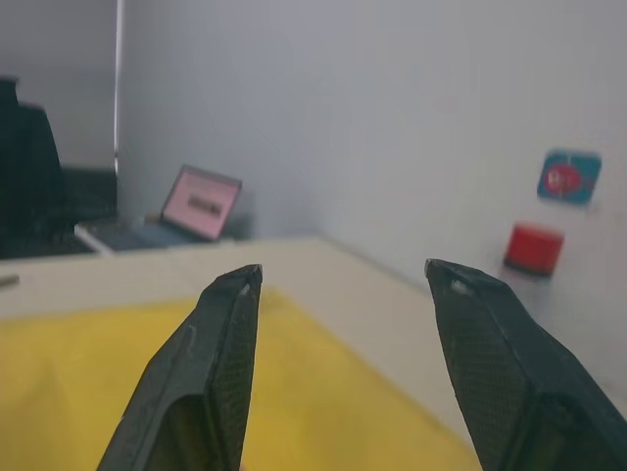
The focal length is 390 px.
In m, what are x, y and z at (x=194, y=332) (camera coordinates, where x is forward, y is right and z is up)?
(0.068, -0.021, -0.017)

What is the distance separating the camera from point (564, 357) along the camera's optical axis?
2.39 inches

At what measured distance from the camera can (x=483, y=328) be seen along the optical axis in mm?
70

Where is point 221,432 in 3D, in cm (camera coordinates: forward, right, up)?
(6.3, -1.5, -3.3)

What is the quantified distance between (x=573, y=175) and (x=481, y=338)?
0.611 m

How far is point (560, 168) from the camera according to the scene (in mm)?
571

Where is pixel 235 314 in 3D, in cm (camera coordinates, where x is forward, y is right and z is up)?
(7.2, -1.5, -1.5)

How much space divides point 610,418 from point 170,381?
0.066 meters

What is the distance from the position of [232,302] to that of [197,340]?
0.035 ft

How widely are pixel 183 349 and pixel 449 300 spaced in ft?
0.185

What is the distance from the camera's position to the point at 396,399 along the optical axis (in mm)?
414

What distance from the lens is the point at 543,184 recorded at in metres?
0.591

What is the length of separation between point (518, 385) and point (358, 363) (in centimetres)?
43.2

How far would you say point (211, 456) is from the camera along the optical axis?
63mm

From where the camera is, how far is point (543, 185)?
0.591 m

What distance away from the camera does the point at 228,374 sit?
0.218 feet

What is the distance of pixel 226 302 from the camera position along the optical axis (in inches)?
2.93
